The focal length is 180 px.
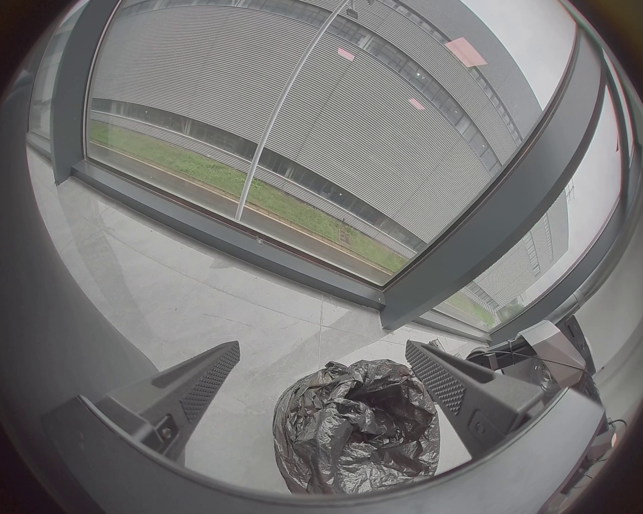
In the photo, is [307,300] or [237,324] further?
[307,300]

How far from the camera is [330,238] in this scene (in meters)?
0.56

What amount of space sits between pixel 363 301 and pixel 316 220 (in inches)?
13.33

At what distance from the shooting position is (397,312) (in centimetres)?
58.8

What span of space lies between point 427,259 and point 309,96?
588 millimetres

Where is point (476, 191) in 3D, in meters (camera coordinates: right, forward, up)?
(0.479, 0.419, 0.202)

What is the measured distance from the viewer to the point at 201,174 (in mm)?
413

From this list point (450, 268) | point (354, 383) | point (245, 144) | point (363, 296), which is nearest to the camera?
point (354, 383)

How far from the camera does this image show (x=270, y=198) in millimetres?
472

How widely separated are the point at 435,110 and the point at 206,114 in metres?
0.55

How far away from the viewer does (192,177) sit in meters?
0.42

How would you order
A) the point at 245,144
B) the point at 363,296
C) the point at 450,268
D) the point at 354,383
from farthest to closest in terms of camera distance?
the point at 363,296 > the point at 450,268 > the point at 245,144 > the point at 354,383

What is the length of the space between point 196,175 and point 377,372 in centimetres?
62.3

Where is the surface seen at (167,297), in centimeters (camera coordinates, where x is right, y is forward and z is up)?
(-35.5, 31.9, -9.3)

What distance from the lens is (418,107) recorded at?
300mm

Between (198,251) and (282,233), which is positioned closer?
(198,251)

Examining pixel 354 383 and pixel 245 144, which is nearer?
pixel 354 383

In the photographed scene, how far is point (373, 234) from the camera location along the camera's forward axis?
1.788 ft

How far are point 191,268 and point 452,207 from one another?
30.50 inches

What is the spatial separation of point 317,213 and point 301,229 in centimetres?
7.3

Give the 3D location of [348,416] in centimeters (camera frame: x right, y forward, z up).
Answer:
(3.1, 15.4, -17.8)

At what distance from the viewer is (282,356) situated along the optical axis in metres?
0.38

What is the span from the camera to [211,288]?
398 millimetres
